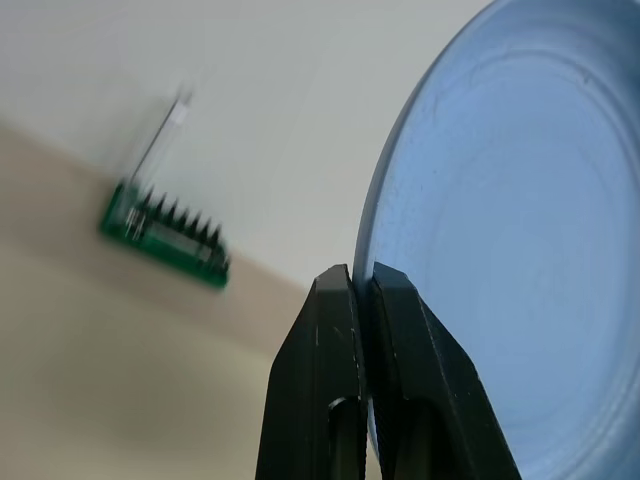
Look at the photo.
> Quick sanity check: the spot at (486, 150) more than 8 cm out from the camera? Write 1 for yes and 0 for no.
1
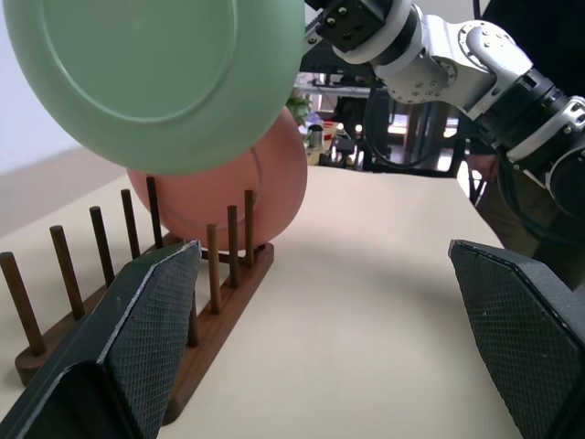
> Quick sanity check: the spot at (267, 302) more than 60 cm out from the camera? Write 1 for yes and 0 for no.
0
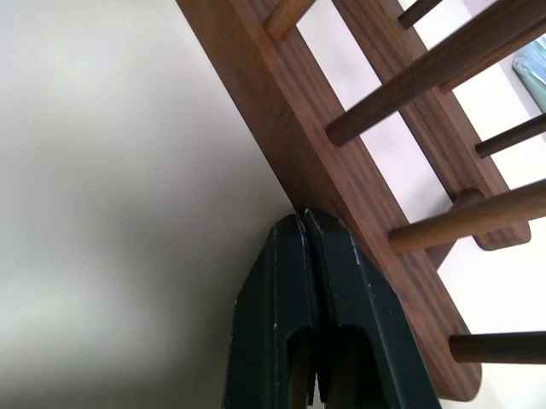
> Quick sanity check: the spot at (163, 142) more than 5 cm out from the camera? Write 1 for yes and 0 for no.
1
